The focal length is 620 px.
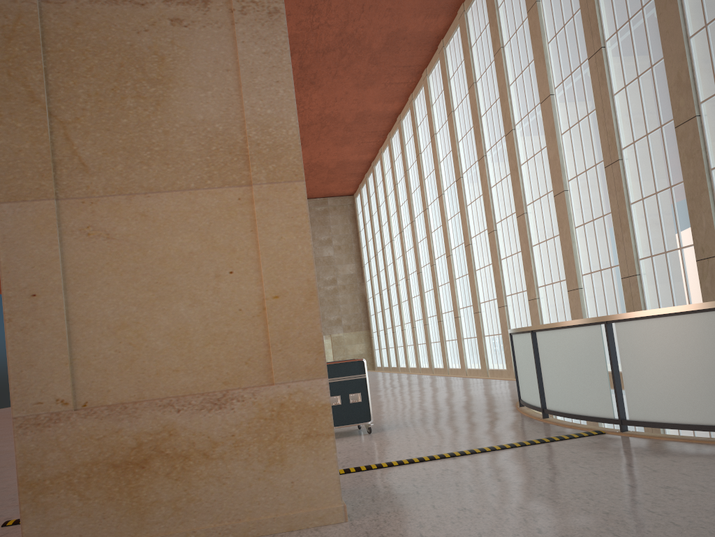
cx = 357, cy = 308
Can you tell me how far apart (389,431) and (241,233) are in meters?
7.32

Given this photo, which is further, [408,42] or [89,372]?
[408,42]

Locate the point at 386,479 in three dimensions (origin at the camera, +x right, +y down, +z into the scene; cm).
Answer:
(38, 220, 801)

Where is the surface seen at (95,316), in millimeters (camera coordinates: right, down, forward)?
(-2572, 72, 6062)

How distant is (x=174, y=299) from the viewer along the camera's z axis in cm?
620

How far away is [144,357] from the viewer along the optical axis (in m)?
6.10

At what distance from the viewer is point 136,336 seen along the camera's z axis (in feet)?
20.0

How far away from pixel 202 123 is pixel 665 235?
580 inches

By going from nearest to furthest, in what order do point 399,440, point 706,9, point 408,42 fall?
point 399,440 → point 706,9 → point 408,42

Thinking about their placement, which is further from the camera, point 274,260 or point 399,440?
point 399,440

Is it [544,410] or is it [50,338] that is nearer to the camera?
[50,338]

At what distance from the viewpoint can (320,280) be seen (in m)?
60.9

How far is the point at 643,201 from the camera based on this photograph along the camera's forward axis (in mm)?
17803

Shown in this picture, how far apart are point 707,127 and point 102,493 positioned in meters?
15.7

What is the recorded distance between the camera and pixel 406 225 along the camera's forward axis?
4406 centimetres

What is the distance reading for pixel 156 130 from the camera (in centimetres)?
631

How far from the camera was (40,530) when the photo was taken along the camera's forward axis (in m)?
5.79

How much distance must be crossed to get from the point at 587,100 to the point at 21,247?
61.5ft

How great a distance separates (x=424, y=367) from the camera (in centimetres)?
4318

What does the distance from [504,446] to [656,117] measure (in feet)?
40.0

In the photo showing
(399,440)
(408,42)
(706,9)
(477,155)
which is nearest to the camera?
(399,440)

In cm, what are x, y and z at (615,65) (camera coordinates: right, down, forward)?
(770, -726, 1844)

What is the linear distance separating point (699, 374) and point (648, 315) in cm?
101
